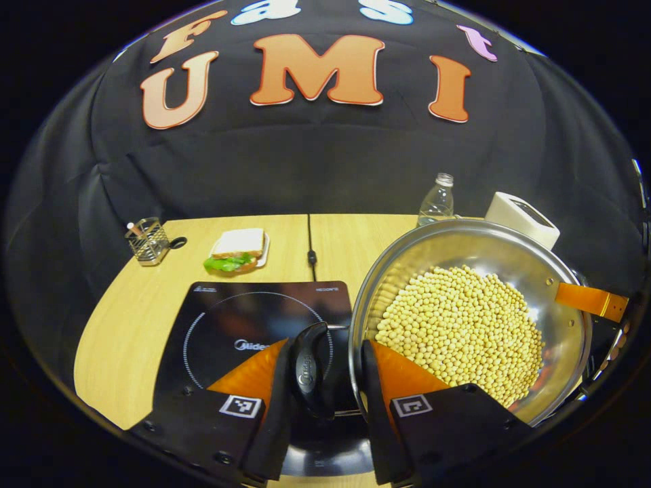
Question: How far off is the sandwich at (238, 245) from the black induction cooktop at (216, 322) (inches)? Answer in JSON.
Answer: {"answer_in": 8.9}

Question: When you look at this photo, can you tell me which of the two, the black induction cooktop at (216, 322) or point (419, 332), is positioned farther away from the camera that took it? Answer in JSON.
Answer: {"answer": "black induction cooktop at (216, 322)"}

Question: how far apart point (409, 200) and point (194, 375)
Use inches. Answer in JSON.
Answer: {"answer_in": 30.7}

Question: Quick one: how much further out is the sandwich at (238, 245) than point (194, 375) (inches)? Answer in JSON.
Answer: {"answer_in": 10.6}

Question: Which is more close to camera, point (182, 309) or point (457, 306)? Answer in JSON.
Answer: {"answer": "point (457, 306)"}

